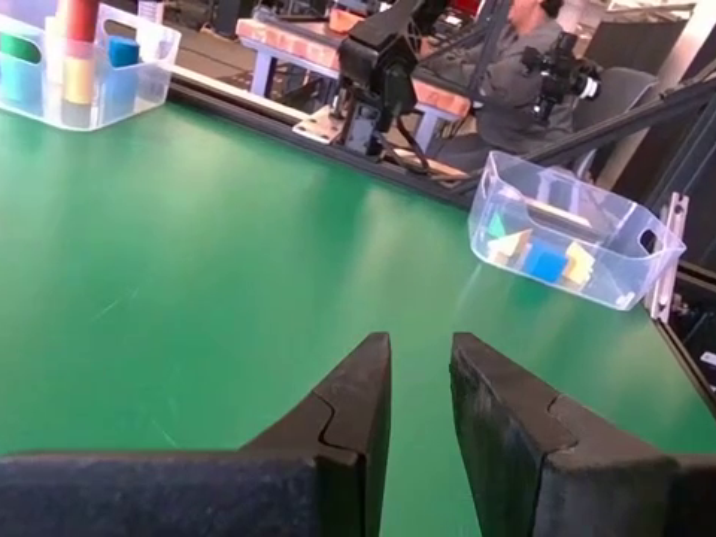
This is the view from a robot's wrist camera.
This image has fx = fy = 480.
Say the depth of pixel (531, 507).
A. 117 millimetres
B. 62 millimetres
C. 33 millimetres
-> B.
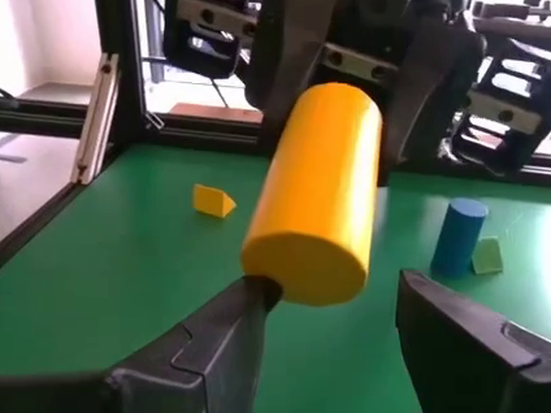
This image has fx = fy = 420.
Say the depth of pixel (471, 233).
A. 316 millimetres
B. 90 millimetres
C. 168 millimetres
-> A.
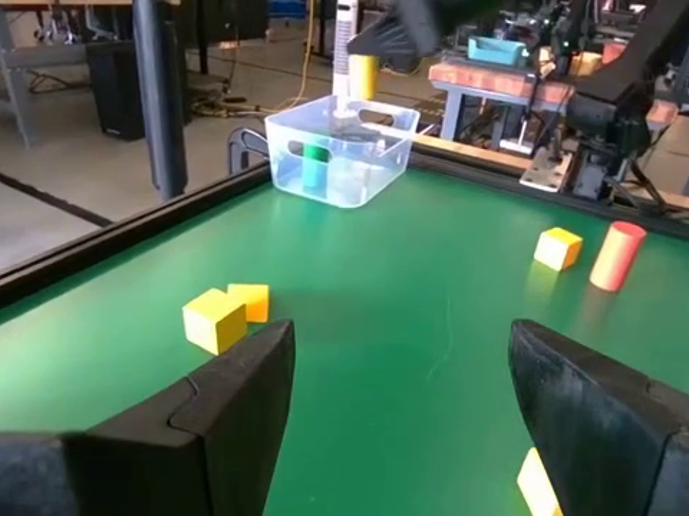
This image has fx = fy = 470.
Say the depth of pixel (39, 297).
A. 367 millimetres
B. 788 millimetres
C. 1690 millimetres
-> A.
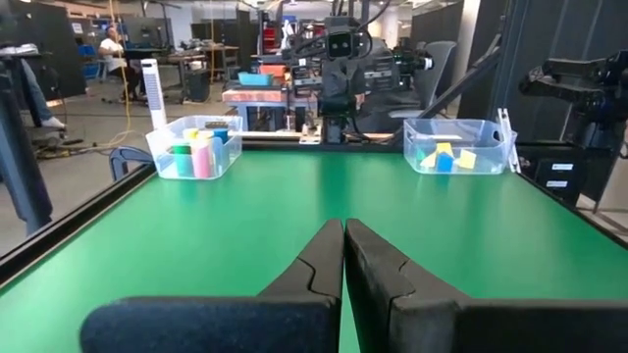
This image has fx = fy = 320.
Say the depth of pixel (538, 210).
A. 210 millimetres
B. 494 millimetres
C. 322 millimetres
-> B.
